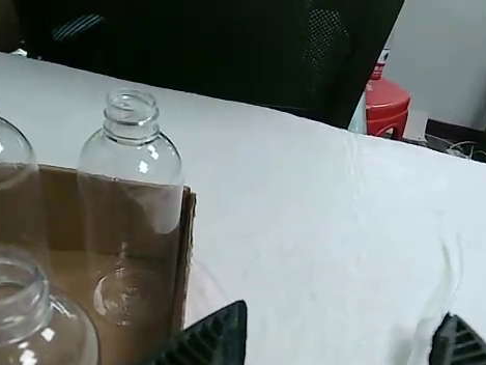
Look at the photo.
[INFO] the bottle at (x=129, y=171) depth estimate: 17.0 centimetres.
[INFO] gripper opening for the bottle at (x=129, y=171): 3.6 centimetres.
